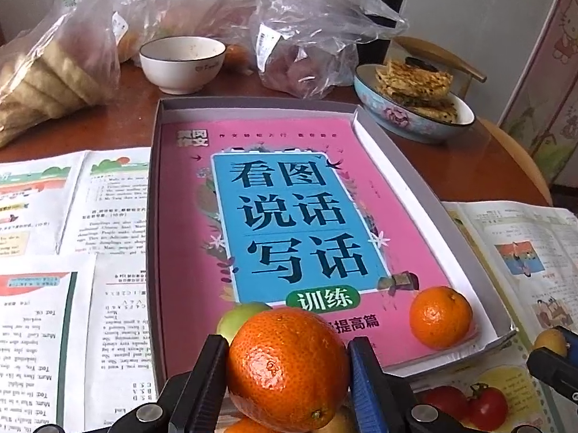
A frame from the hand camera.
> Width of the orange located at (287, 362) please. Answer in cm. Return JSON.
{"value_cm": 4.0}
> How much distance lies between the orange located at (287, 362) and the white bowl located at (178, 65), point to point (cm)? Return JSON.
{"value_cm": 38.4}
> So which is further, the white bowl located at (178, 65) or the orange located at (287, 362)? Return JSON.
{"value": "white bowl"}
